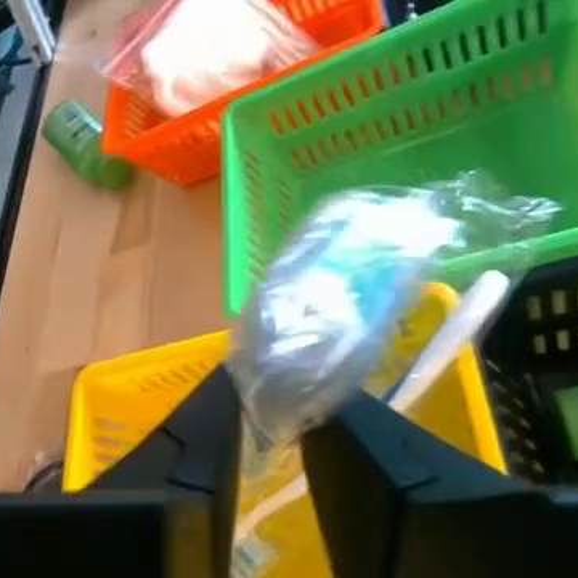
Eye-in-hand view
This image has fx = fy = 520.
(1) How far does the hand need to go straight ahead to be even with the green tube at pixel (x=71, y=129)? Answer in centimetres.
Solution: about 28.6 centimetres
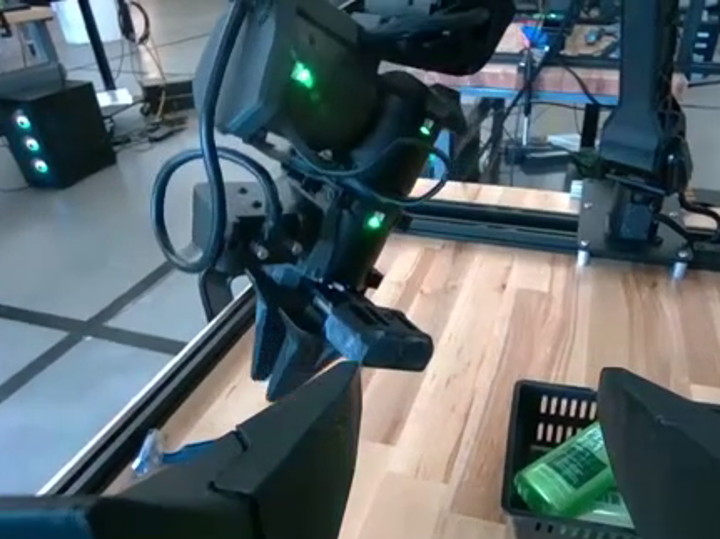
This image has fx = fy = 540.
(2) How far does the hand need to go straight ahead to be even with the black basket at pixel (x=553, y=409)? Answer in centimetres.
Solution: about 24.6 centimetres
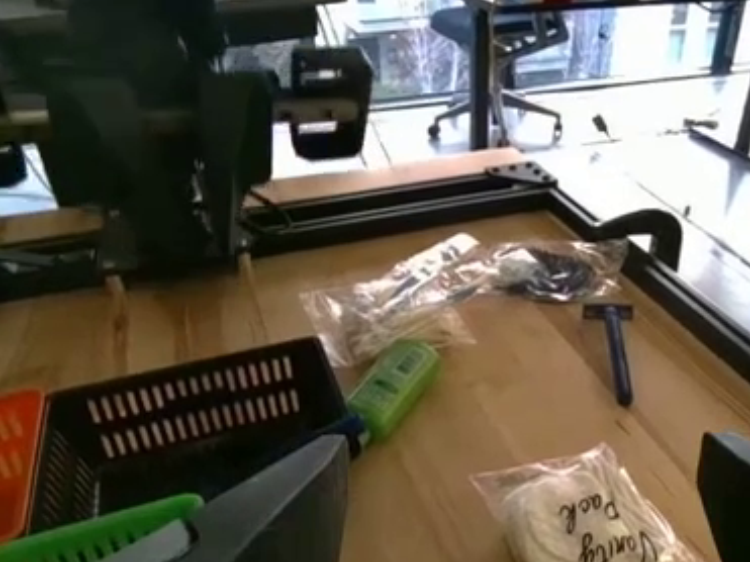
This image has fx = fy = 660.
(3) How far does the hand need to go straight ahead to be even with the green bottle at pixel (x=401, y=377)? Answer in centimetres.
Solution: about 29.4 centimetres
